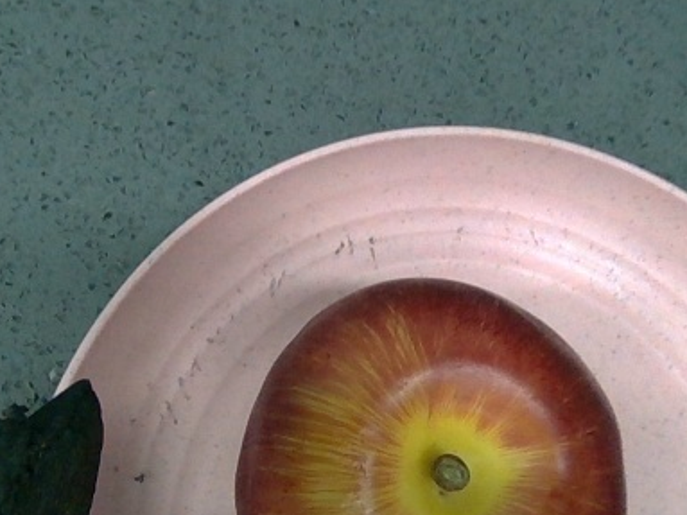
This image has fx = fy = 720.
* **camera distance difference pixel (641,20) vs pixel (463,347) (cm):** 14.1
* **closer to viewer pixel (81,158) vs pixel (501,481):** pixel (501,481)
* **depth of pixel (289,262) (cm):** 20.0
* **pixel (395,169) distance from lens (cm):** 20.3
* **pixel (589,309) camera depth (cm):** 21.2
* **distance between pixel (395,169) and pixel (641,20) (cm):** 13.2
* **line length pixel (81,158) to pixel (501,481) (cm):** 16.1
